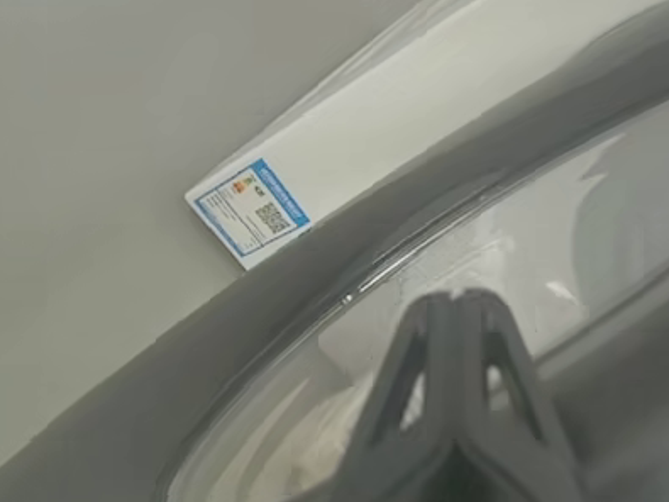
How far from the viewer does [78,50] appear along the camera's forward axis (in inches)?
31.98

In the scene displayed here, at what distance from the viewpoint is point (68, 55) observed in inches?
31.77

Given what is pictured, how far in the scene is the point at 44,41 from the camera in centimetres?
79.4

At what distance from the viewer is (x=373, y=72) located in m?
0.59

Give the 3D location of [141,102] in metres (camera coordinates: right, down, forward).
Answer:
(-0.179, -0.142, 0.837)

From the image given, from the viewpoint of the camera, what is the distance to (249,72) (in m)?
0.94

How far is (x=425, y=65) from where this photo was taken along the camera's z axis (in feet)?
1.85

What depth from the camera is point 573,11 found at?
484mm

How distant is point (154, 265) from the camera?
2.575 feet

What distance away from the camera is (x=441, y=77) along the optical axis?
56.1 centimetres
